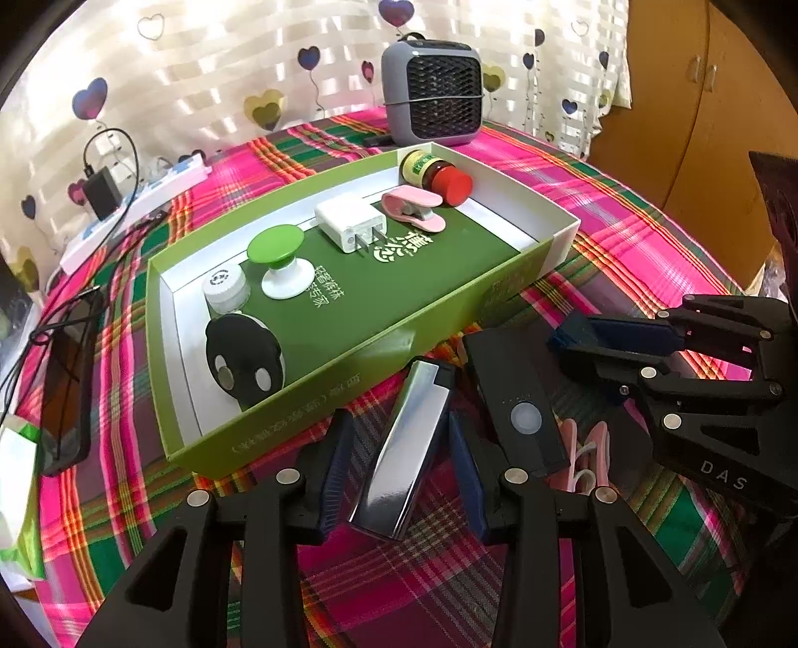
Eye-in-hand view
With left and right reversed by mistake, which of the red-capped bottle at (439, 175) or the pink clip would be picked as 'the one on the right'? The red-capped bottle
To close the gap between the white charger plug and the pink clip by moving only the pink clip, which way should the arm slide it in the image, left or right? Left
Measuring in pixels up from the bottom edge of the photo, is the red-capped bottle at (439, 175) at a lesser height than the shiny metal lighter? No
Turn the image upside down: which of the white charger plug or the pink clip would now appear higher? The pink clip
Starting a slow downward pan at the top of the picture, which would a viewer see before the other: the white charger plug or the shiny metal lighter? The white charger plug
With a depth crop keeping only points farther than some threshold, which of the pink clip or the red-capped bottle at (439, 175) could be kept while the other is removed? The red-capped bottle
